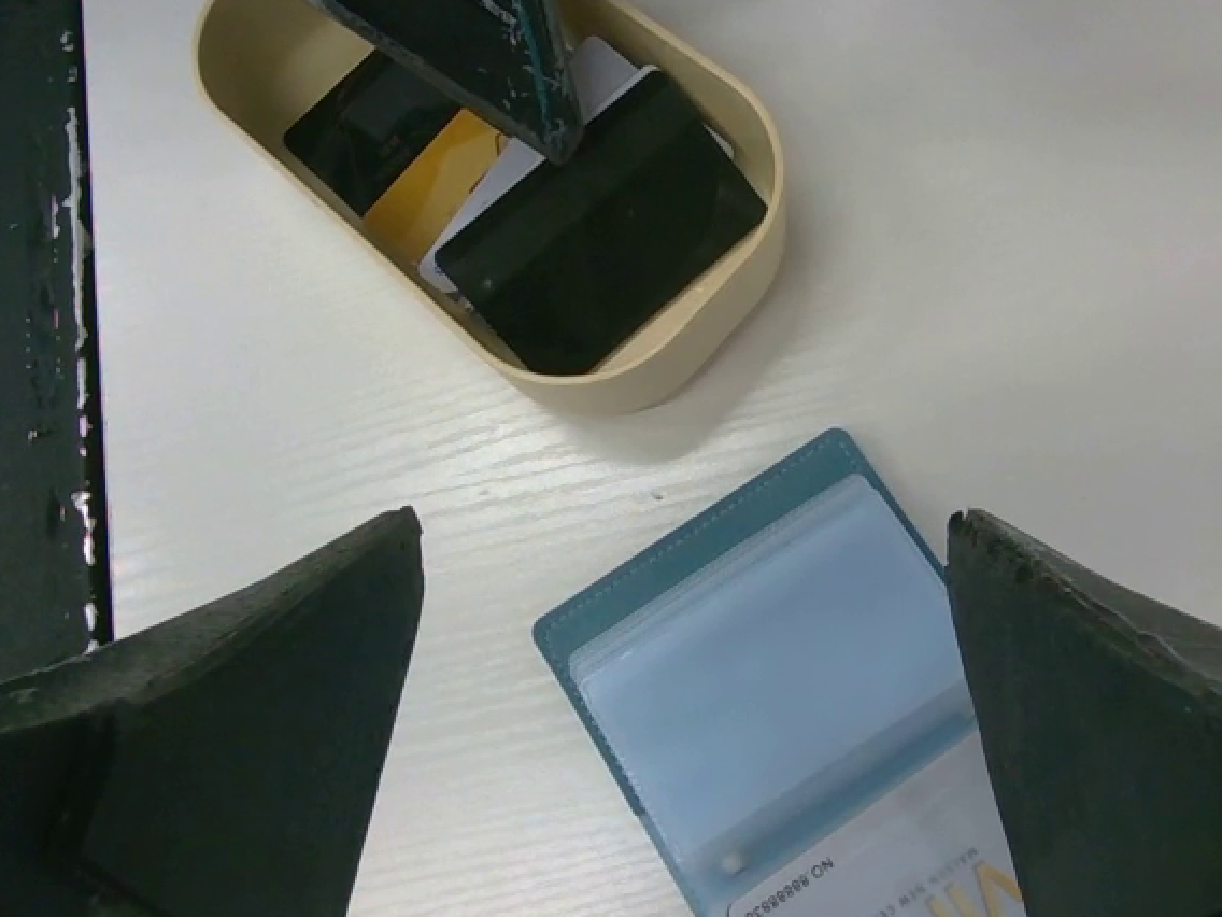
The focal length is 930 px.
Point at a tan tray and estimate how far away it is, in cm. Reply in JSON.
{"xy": [274, 52], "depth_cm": 30.7}
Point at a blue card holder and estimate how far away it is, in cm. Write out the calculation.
Position in the image: (754, 657)
Opposite edges: (680, 529), (862, 807)
Size in pixels = √((862 - 680)² + (807 - 529)²) = 332 px
Physical size ≈ 8.4 cm
Depth = focal length × physical size / size in pixels = 930 × 8.4 / 332 = 23.5 cm
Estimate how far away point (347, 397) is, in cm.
28.9
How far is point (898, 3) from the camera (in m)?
0.299
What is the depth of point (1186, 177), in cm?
27.1
